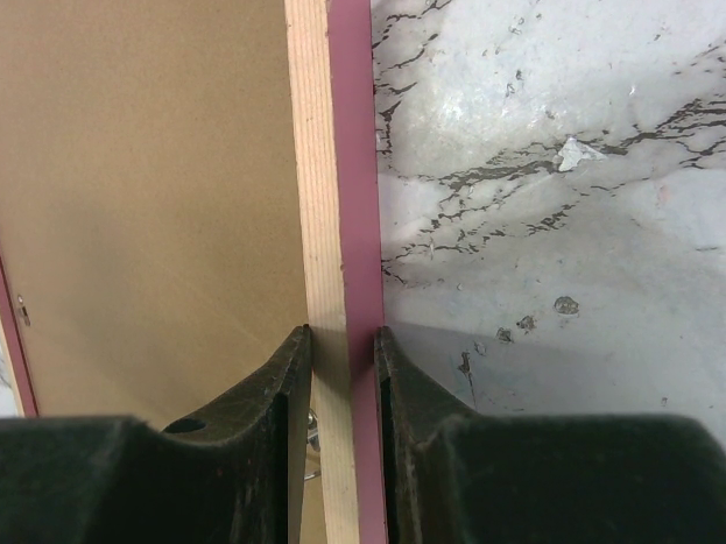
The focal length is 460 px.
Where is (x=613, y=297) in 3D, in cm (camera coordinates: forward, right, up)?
(11.0, 6.1, -0.6)

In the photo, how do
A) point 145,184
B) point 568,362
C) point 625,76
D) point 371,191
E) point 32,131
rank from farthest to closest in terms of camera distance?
point 32,131 > point 145,184 > point 371,191 > point 568,362 > point 625,76

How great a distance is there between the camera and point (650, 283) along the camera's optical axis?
0.10m

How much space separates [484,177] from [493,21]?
38 millimetres

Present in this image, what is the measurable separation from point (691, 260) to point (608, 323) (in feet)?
0.07

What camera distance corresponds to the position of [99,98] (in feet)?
0.73

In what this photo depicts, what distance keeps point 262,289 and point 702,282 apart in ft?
0.44

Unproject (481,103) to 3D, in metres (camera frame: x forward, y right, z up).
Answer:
(0.119, 0.031, 0.044)

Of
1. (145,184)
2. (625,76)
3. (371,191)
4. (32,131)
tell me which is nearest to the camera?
(625,76)

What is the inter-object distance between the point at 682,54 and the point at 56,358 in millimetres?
379

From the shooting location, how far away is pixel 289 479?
9.8 centimetres

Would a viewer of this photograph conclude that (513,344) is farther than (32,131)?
No

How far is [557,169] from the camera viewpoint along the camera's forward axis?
11.1 cm

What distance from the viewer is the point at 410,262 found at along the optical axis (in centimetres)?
14.1

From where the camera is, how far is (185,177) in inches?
7.38

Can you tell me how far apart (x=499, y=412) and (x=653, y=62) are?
3.81 inches

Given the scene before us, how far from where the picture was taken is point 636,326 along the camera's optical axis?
0.11 m

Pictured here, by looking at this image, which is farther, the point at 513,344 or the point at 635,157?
the point at 513,344

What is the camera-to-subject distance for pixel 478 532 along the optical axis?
31 millimetres

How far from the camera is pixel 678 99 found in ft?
0.31

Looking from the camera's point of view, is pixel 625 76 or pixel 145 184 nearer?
pixel 625 76

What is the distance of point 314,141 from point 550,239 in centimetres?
6.9

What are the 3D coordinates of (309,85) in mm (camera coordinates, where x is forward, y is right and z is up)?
(127, -15, 52)
